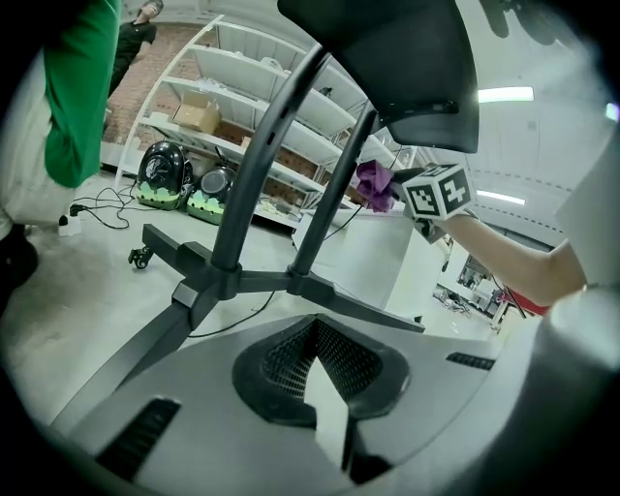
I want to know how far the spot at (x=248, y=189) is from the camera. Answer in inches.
around 8.3 inches
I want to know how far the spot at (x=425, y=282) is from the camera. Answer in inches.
around 20.2 inches
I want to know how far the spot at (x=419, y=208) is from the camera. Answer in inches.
around 8.0 inches
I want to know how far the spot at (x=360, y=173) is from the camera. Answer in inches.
around 12.7 inches
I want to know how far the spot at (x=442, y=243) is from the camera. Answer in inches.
around 20.2 inches
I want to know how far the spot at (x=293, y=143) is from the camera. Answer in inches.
around 58.5 inches
